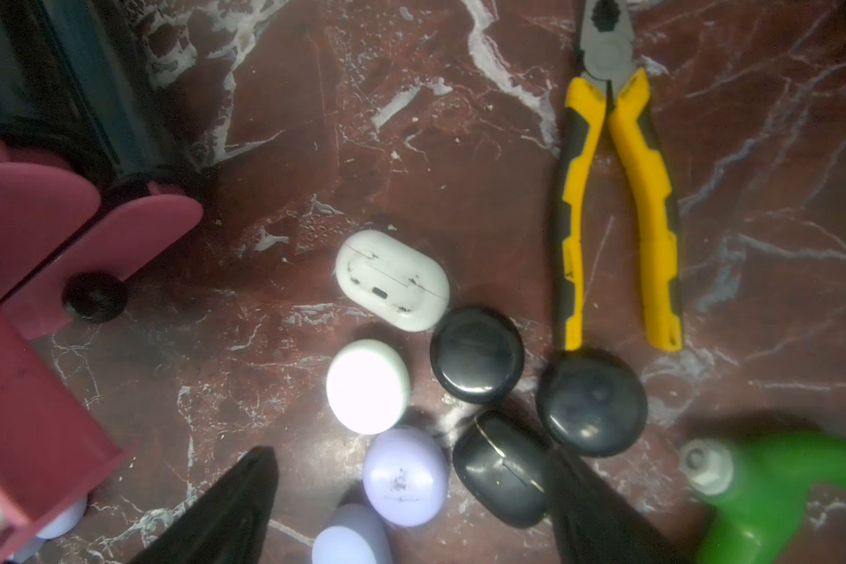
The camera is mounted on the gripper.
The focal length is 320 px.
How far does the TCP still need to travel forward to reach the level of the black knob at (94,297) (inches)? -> 4.2 in
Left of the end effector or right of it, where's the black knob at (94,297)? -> Left
